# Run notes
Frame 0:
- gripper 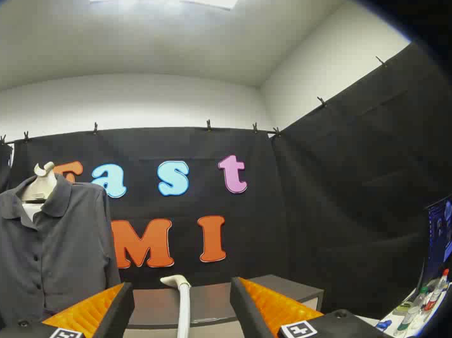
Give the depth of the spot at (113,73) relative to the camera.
2.2 m.

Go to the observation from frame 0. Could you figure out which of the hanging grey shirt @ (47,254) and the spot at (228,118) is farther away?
The spot at (228,118).

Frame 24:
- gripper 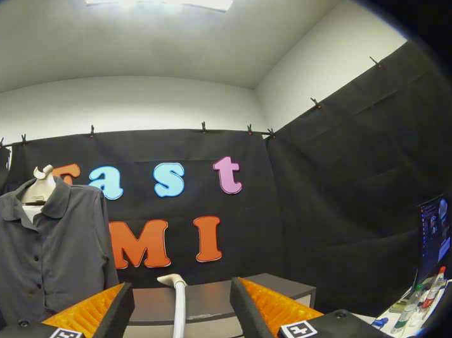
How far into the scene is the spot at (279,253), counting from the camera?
1.4 m.

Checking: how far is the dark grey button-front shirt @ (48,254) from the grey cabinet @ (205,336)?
0.5 m.

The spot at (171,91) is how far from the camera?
2.4 m.

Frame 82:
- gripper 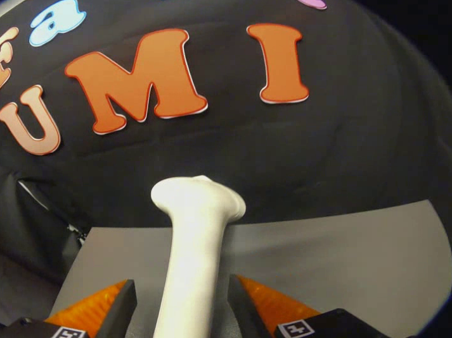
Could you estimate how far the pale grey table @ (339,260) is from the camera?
0.2 m.

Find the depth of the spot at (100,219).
1.0 m.

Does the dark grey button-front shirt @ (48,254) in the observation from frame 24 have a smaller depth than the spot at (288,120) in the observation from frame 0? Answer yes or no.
Yes.

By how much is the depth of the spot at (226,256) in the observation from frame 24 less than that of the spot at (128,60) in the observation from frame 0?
0.8 m.

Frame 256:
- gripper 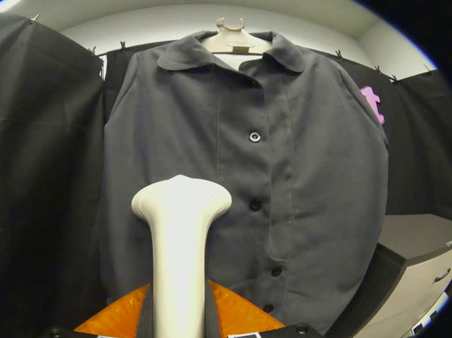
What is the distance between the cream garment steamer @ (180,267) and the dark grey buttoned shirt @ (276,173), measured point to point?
0.2 m.

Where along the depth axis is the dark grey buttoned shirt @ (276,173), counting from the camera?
0.3 m.

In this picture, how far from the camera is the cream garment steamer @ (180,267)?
0.1 m.

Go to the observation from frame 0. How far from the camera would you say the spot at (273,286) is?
0.6 m.

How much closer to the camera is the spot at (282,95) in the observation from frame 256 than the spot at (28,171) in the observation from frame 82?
0.4 m.

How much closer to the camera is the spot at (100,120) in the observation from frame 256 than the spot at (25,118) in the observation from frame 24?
0.5 m.

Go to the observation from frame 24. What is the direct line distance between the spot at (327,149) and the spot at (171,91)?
2.0 m.

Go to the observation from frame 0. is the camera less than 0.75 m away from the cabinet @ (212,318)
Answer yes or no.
Yes.

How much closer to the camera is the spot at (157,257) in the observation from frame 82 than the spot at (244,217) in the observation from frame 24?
1.2 m.

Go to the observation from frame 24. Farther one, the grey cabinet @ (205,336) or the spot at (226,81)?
The spot at (226,81).

